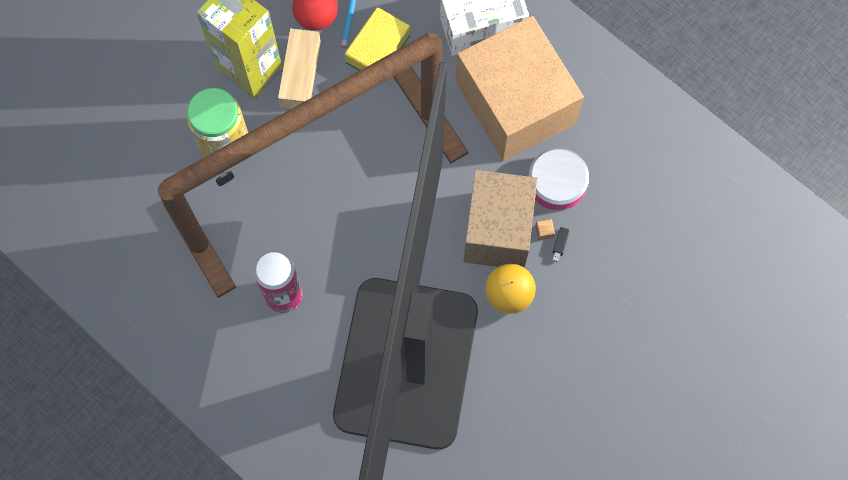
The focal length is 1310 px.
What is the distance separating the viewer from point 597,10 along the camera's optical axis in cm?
289.2

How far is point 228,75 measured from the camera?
6.234 ft

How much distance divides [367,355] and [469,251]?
199mm

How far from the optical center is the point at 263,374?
5.884 feet

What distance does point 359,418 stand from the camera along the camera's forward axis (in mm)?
1766

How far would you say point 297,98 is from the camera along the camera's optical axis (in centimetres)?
188.0

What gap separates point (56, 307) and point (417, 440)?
1.20 meters

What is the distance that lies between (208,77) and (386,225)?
34.9 cm

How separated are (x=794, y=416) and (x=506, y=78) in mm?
606

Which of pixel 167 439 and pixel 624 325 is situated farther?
pixel 167 439

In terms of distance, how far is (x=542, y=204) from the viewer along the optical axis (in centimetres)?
185.5

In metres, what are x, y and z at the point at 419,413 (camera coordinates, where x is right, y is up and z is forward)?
(-0.006, -0.234, 1.768)

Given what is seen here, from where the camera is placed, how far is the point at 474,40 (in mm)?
1906

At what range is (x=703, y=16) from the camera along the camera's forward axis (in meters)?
2.89

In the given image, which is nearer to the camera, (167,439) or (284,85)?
(284,85)

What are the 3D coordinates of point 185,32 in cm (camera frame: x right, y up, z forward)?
(-35.5, 30.8, 194.6)

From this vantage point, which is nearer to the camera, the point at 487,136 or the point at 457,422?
the point at 457,422
